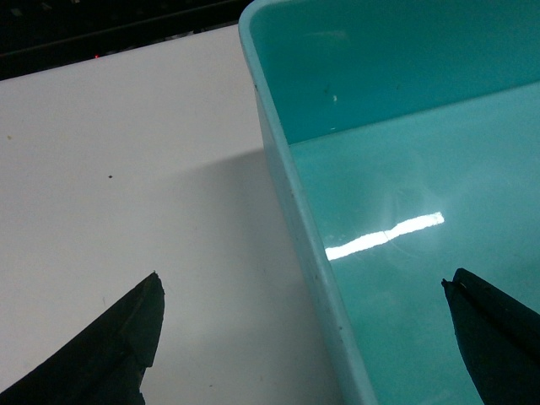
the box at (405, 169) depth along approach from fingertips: 12.2 cm
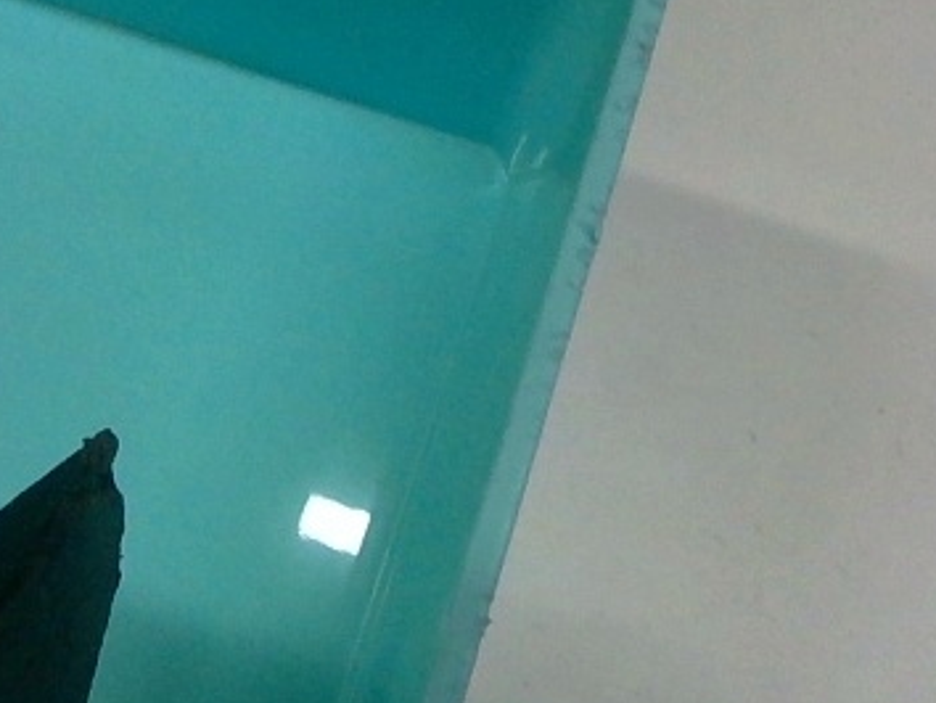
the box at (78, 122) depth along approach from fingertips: 12.6 cm
